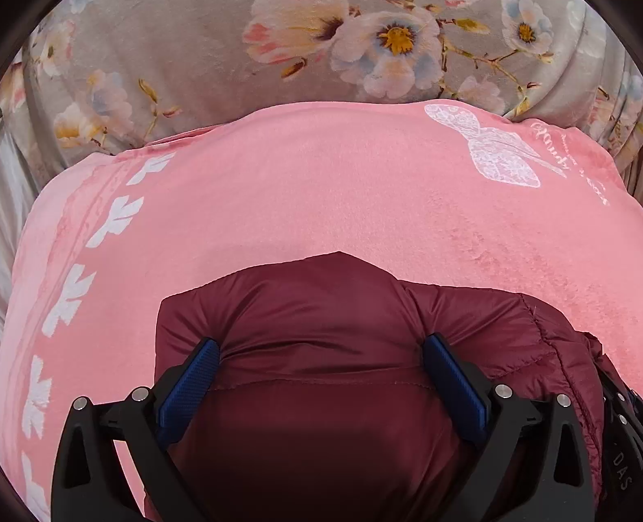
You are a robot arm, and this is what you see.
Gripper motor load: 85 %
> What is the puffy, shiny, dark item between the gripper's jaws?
It looks like a folded maroon padded garment, probably a jacket.
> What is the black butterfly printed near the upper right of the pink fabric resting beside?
The butterfly printed there is white, not black, and it has some white lettering beside it.
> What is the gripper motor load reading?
85 %
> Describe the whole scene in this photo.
A gripper with two black jaws and blue pads is positioned around a puffy maroon item. The item lies on pink fabric with white printed shapes. Behind it is a greyish cloth with a pattern of pale flowers.
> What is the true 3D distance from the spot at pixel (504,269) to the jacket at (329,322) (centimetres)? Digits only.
15.2
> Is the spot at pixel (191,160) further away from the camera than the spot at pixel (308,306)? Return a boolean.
True
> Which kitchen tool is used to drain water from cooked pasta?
A colander
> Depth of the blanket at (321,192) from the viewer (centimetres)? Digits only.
25.1
